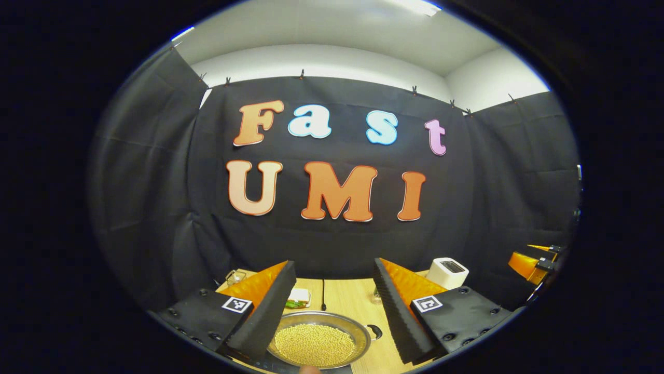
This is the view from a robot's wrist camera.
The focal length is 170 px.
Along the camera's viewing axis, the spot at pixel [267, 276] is 10.6 cm out.
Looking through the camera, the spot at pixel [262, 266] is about 80.7 cm away.
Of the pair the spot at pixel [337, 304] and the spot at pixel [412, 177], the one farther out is the spot at pixel [412, 177].
